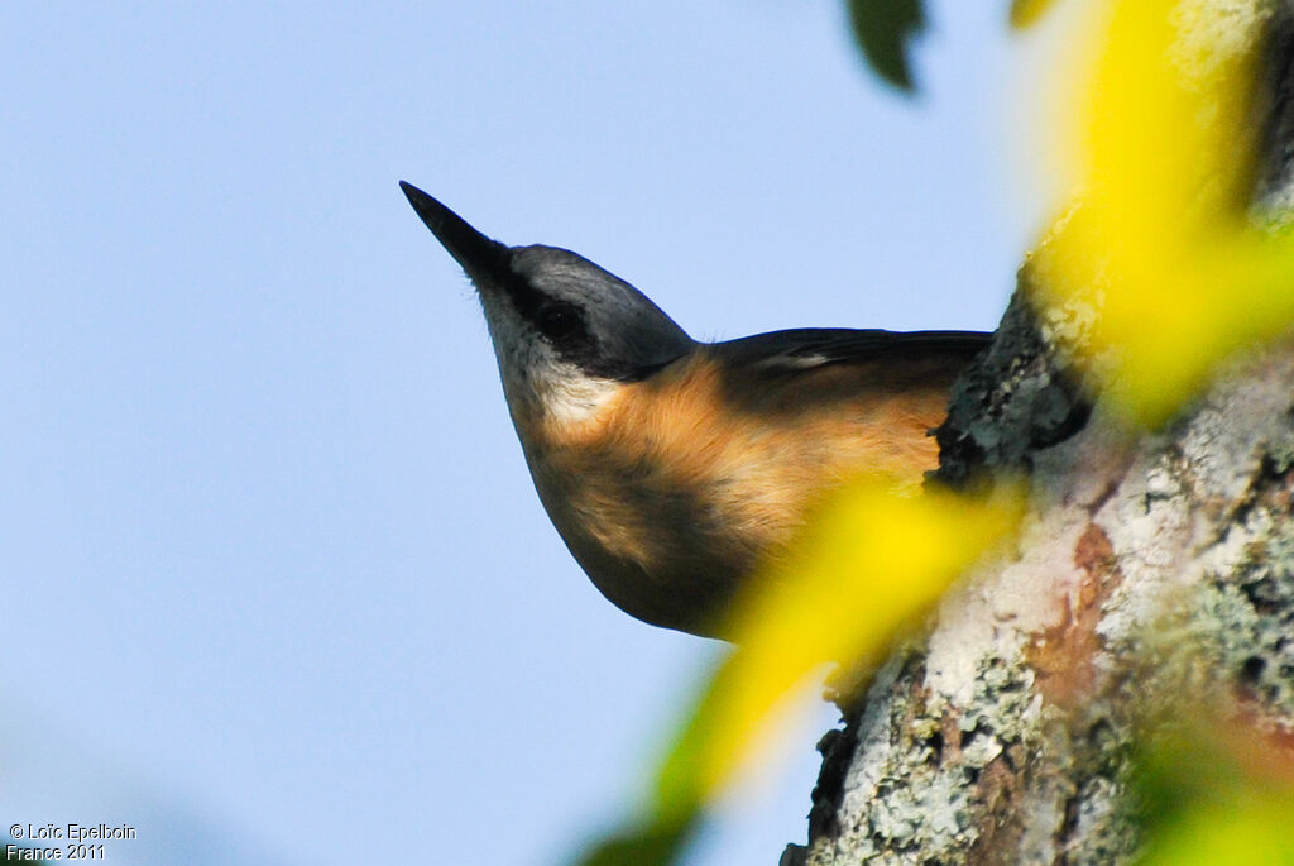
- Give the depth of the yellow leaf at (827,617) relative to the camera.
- About 22.3 centimetres.
